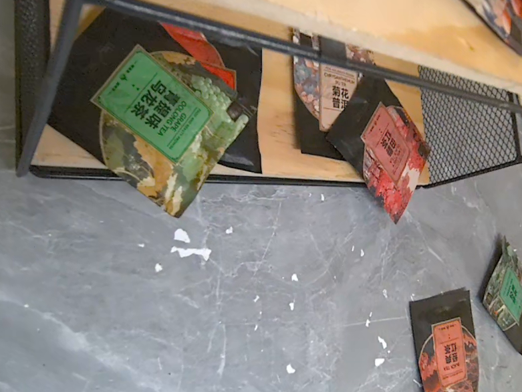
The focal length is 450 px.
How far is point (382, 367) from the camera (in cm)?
34.4
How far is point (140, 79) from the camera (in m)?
0.23
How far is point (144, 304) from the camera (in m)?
0.24
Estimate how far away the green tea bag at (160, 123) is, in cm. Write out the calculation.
Real span: about 7.1 cm
Opposite edges: (121, 176), (202, 70)
Span in the image = sqrt((202 - 121)^2 + (176 - 70)^2) = 133 px
Distance = focal length * real span / span in the image = 450 * 7.1 / 133 = 24.0 cm
